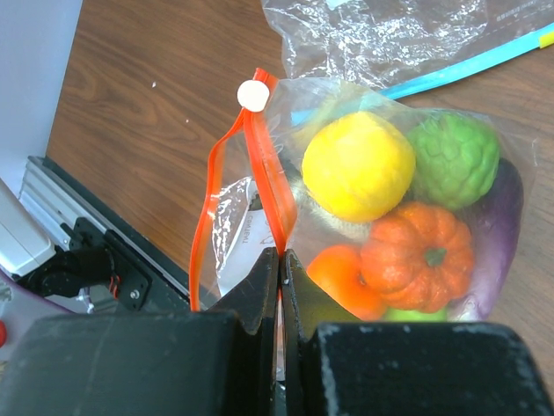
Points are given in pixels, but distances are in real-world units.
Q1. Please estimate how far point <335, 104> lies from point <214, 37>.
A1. It's about 28 cm.

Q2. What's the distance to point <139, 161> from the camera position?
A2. Point <139, 161> sits about 54 cm away.

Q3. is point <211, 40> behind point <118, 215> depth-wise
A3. no

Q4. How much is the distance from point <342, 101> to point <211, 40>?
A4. About 28 cm.

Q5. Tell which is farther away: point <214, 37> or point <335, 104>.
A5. Point <214, 37>, by depth.

